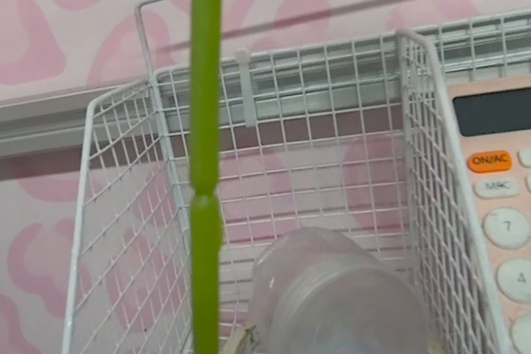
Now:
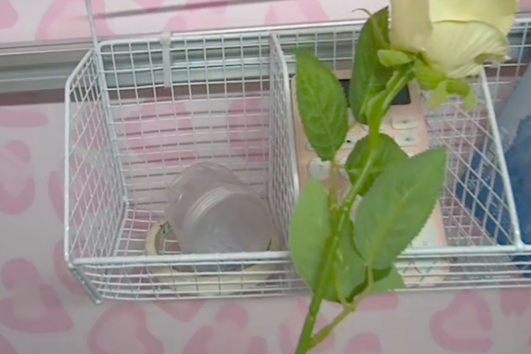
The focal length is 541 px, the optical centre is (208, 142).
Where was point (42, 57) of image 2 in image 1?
[87, 101]
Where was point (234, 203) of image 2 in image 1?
[358, 287]
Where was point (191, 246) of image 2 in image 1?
out of view
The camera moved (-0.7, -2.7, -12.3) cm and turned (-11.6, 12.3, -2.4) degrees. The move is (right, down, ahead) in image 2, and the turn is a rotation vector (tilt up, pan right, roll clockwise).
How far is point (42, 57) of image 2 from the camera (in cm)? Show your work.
Match in image 1: (87, 101)
Lens distortion: small, but non-square pixels can throw off triangulation
Depth ≈ 39.3 cm
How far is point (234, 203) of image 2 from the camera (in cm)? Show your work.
Match in image 1: (358, 287)
Lens distortion: small, but non-square pixels can throw off triangulation
Depth ≈ 33.1 cm
